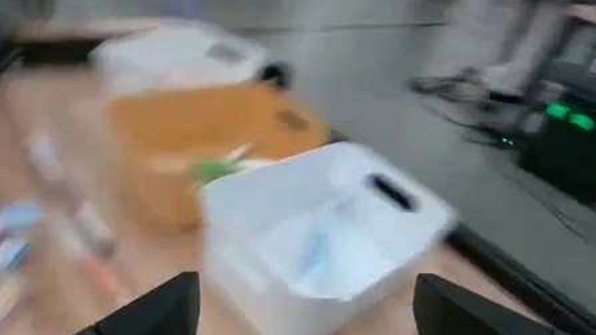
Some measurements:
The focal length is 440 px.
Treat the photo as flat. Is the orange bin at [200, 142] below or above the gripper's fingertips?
above
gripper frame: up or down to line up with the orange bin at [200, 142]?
down
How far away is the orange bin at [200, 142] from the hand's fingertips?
437 mm
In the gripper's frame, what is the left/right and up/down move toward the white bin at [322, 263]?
right 41 mm and down 131 mm
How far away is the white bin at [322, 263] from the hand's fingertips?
307 mm
